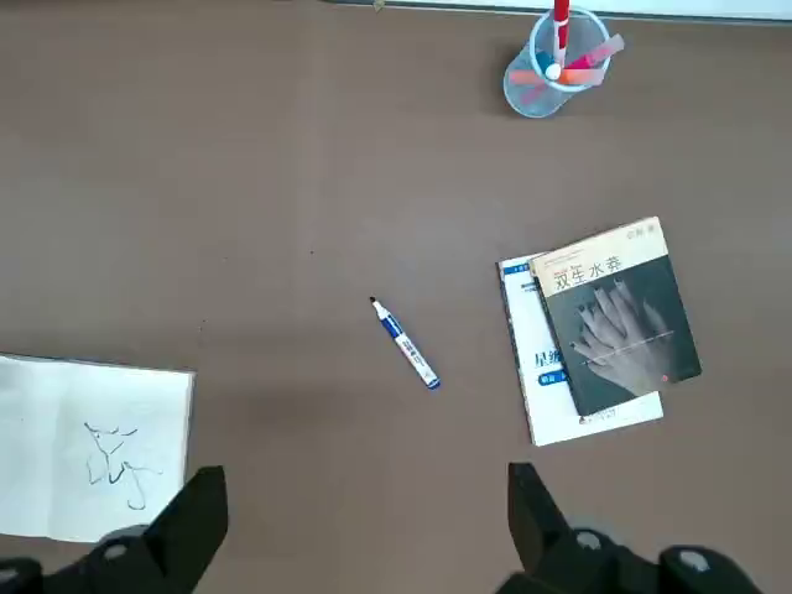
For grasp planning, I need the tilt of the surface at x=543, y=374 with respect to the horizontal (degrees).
3
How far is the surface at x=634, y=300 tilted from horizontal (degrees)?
3
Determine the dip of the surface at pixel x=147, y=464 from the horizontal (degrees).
3
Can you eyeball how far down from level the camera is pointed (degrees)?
86
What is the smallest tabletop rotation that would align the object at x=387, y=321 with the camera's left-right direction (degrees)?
54
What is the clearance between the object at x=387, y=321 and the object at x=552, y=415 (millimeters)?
99
